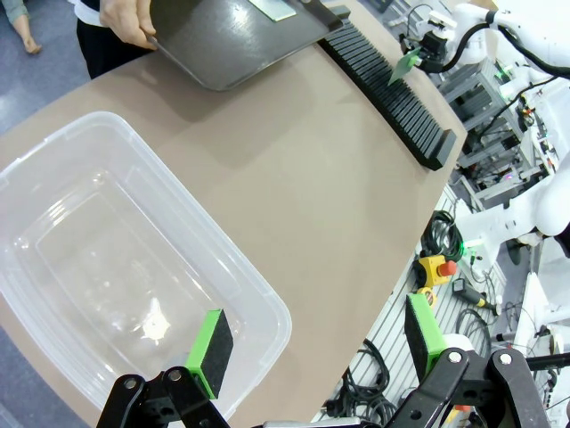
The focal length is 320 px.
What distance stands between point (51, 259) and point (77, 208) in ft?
0.242

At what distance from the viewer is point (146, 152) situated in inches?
12.31

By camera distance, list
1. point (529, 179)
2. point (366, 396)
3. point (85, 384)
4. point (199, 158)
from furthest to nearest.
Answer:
point (529, 179) > point (366, 396) > point (199, 158) > point (85, 384)

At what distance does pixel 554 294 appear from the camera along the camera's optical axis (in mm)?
2553

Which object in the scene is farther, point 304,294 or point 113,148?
point 304,294

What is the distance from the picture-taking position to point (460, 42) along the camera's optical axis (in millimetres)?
692

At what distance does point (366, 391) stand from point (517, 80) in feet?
7.758

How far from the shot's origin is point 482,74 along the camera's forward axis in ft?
6.103

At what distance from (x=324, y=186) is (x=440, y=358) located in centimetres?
47.8

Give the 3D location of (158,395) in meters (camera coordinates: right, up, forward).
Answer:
(-0.043, -0.060, 0.093)

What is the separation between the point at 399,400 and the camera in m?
0.660

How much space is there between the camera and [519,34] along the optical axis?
54.0cm

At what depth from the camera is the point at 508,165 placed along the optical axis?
7.862ft

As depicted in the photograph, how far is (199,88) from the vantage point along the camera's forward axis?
0.496m

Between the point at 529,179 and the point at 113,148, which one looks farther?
the point at 529,179

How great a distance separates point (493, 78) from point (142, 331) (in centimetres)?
275.7

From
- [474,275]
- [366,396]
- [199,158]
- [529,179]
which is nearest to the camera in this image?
[199,158]

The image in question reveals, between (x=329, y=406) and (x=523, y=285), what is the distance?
3.371 metres

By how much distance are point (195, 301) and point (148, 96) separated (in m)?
0.313

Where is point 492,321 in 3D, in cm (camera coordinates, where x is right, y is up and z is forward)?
(73.5, -36.4, 94.2)

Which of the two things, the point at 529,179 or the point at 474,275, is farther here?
the point at 529,179

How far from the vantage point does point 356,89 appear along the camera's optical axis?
70.1 cm

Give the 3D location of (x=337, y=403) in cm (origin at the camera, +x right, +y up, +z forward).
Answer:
(10.7, -37.2, 57.2)
